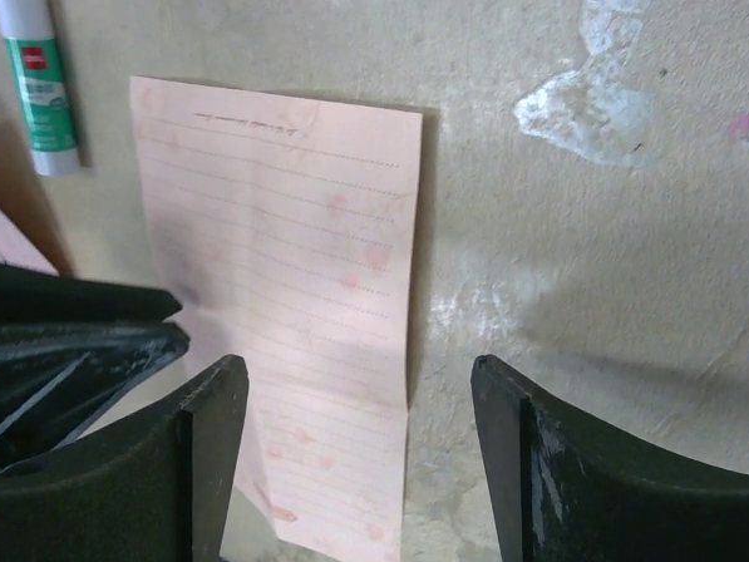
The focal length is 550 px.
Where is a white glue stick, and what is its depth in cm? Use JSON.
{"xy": [37, 82], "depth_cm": 23.5}
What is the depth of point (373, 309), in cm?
19.0
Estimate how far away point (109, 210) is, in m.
0.27
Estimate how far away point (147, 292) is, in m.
0.21
